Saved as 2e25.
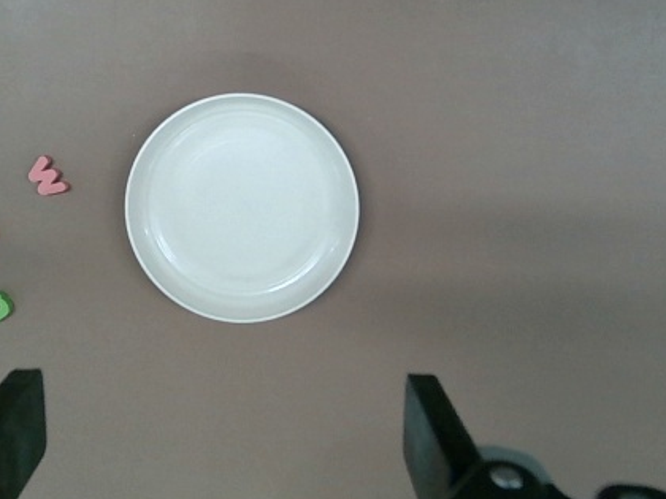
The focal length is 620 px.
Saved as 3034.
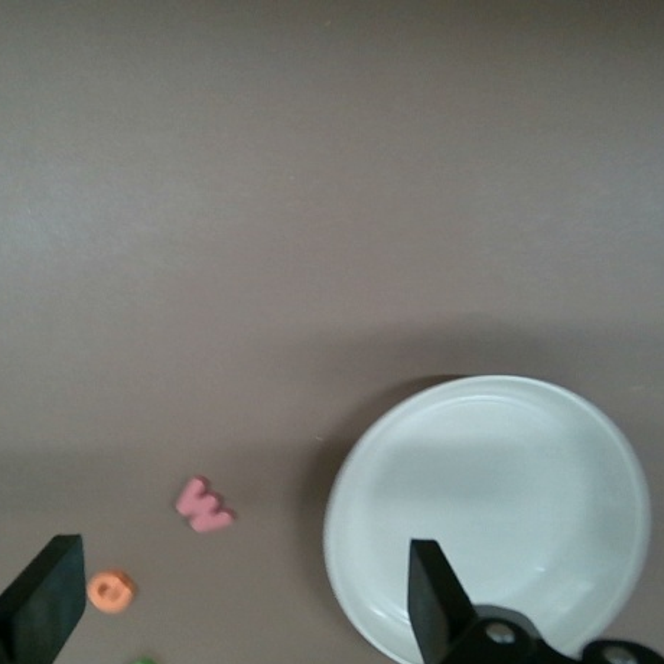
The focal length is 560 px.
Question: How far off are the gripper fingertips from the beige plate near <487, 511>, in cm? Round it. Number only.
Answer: 24

